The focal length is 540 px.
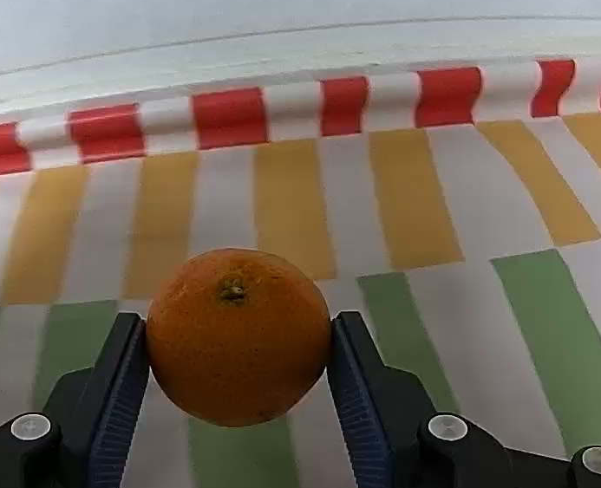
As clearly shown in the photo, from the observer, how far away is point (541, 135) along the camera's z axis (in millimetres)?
325

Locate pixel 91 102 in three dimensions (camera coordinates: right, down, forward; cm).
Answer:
(-12.5, -8.4, 29.5)

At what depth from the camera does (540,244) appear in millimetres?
264

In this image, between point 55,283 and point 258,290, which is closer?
point 258,290

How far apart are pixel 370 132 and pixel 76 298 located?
0.658 feet

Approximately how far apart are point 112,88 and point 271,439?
0.22m

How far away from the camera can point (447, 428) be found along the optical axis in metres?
0.08

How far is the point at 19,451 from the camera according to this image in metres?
0.07

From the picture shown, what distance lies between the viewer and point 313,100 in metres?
0.30

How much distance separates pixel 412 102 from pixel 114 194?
189 mm

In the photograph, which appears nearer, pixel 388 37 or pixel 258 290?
pixel 258 290

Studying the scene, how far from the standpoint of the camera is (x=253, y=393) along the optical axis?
0.352 ft

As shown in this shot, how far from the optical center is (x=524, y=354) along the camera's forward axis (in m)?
0.22

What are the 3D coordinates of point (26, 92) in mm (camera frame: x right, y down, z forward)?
(-173, -94, 297)

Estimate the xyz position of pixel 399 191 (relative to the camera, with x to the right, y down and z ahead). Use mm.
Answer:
(55, -28, 293)

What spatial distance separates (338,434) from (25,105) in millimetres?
263

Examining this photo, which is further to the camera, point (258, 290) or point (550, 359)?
point (550, 359)

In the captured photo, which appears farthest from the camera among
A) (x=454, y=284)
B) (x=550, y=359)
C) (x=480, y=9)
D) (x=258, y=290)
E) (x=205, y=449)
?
(x=480, y=9)

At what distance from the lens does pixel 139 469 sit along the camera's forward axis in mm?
190

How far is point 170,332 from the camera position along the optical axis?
0.11 meters

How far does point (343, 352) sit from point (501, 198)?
0.698 feet

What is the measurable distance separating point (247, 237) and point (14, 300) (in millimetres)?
126

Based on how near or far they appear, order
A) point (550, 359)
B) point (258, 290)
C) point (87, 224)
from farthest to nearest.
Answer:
1. point (87, 224)
2. point (550, 359)
3. point (258, 290)
